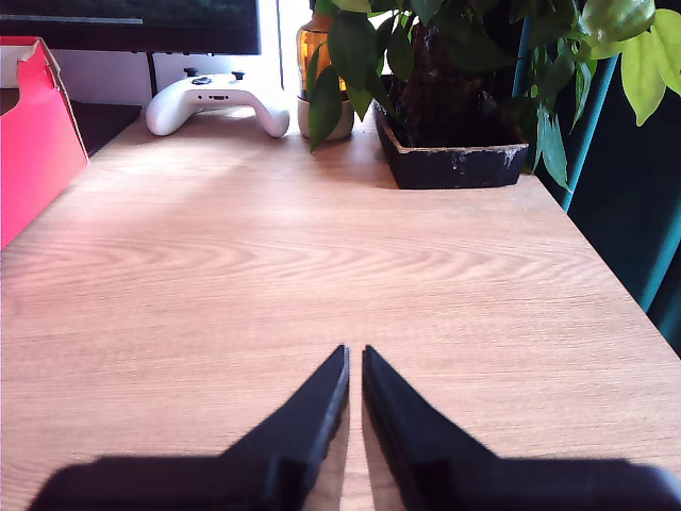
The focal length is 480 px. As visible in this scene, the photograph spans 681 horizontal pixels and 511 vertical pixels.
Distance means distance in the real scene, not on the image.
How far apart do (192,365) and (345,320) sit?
96 mm

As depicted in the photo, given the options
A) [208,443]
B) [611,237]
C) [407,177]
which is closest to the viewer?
[208,443]

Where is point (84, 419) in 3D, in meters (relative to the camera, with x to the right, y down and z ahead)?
(-0.133, 0.084, 0.248)

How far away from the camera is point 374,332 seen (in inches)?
11.92

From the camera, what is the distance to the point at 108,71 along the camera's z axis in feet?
1.874

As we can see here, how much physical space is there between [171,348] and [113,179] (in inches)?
9.38

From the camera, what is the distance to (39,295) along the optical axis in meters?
0.323

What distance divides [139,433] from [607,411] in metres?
0.242

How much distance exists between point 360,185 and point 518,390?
248mm

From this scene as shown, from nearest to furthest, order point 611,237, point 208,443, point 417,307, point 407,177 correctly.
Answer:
point 208,443 → point 417,307 → point 407,177 → point 611,237

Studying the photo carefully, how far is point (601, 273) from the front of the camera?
1.165 feet

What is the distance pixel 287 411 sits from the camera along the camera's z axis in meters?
0.093

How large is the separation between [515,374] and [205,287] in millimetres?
206

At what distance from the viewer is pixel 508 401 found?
0.263 metres

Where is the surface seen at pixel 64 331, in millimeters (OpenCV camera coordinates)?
(-172, 47, 297)

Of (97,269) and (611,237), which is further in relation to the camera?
(611,237)

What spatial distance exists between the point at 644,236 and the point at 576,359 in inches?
16.61

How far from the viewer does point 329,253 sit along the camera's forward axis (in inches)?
14.51

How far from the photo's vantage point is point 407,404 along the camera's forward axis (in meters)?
0.096

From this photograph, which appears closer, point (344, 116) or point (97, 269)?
point (97, 269)

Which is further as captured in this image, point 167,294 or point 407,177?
point 407,177

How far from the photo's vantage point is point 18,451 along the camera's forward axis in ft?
0.764

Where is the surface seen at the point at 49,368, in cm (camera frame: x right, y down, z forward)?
(-16.7, 6.4, 27.4)
